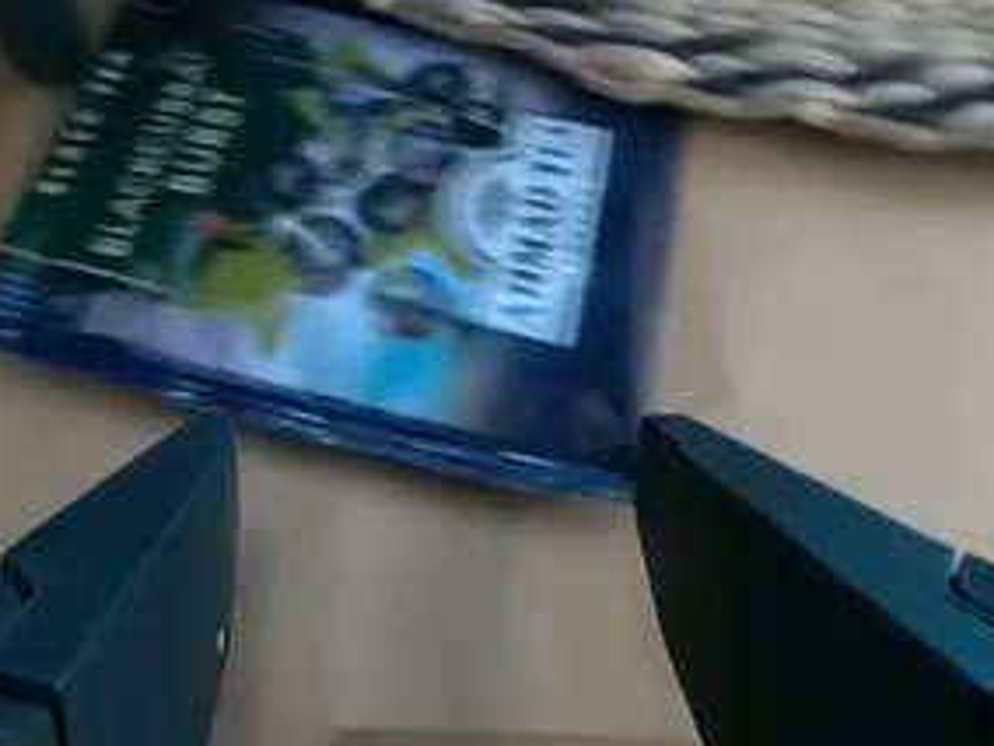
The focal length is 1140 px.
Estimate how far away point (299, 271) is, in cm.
13.0
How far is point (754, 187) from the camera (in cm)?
14.1
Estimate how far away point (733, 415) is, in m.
0.12
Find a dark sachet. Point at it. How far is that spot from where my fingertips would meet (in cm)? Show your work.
Where the fingertips would meet: pixel (459, 464), depth ≈ 10.9 cm
Dark sachet: pixel (341, 229), depth ≈ 13.3 cm
Forward = object depth - fingertip depth = 13.3 - 10.9 = 2.4 cm
Right of the fingertips ≈ -1.1 cm
Down from the fingertips ≈ -2.3 cm
Distance = sqrt(forward^2 + right^2 + down^2) = sqrt(2.4^2 + (-1.1)^2 + (-2.3)^2) = 3.5 cm
